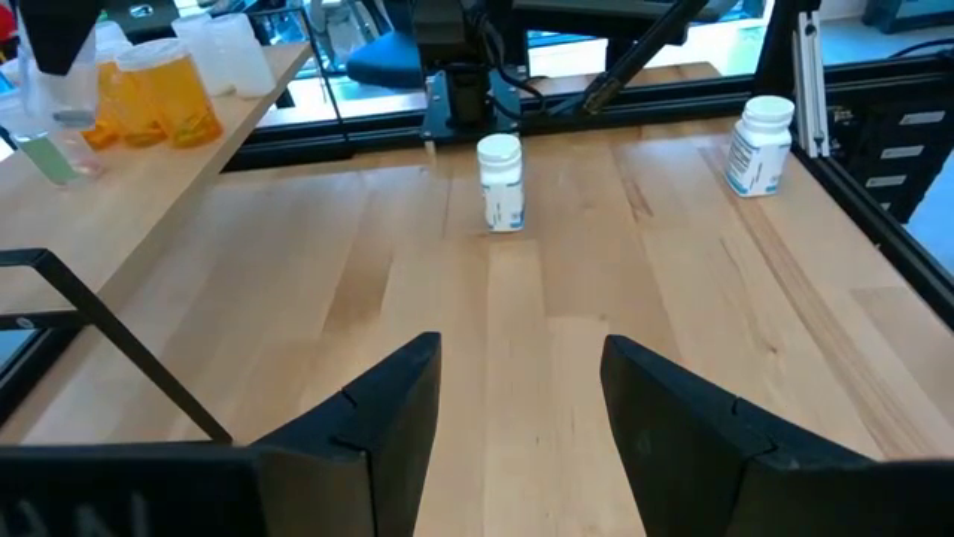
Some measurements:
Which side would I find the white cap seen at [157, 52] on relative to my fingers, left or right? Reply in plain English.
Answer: Left.
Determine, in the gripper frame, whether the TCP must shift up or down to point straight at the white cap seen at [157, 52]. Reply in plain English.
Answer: It's up.
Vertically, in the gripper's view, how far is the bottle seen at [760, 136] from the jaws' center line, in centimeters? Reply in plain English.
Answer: Around 2cm up, I think.
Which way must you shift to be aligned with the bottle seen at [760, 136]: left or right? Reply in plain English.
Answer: Hmm, right.
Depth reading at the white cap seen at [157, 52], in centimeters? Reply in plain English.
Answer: Maybe 33cm.
